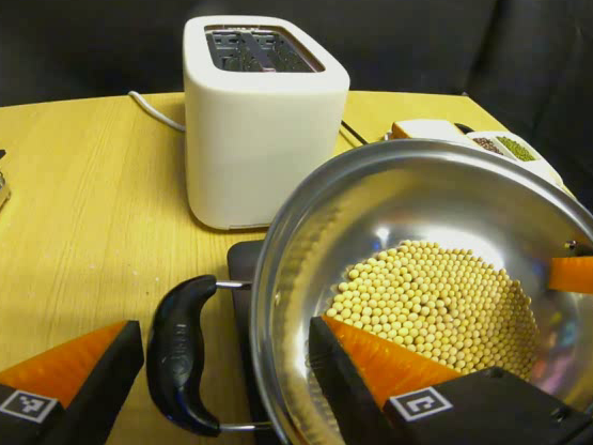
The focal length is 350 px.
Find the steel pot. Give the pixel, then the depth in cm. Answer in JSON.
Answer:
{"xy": [395, 206], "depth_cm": 25.0}

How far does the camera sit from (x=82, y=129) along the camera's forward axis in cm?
39.1

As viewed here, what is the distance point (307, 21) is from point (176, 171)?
0.45m

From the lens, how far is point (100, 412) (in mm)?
84

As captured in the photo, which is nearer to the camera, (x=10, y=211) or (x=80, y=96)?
(x=10, y=211)

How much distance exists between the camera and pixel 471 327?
8.69 inches

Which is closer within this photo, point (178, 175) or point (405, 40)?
point (178, 175)

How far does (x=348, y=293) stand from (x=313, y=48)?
0.23 metres

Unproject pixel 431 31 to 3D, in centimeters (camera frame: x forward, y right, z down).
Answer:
(65.5, 34.6, -48.1)

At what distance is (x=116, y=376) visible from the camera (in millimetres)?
107

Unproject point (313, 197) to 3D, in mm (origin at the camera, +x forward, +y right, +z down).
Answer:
(182, 9, -15)

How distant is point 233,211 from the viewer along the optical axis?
0.29m

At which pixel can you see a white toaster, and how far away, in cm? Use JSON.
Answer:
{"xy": [261, 120], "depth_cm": 22.3}

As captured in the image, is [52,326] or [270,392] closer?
[270,392]

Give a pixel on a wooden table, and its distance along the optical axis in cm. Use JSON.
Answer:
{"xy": [52, 260], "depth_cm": 26.1}

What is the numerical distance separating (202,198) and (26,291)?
191 mm

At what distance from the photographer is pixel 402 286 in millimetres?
237

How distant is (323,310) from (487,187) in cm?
16.6

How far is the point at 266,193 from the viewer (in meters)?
0.28

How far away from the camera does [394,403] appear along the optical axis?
0.272 feet

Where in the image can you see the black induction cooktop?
[248,257]
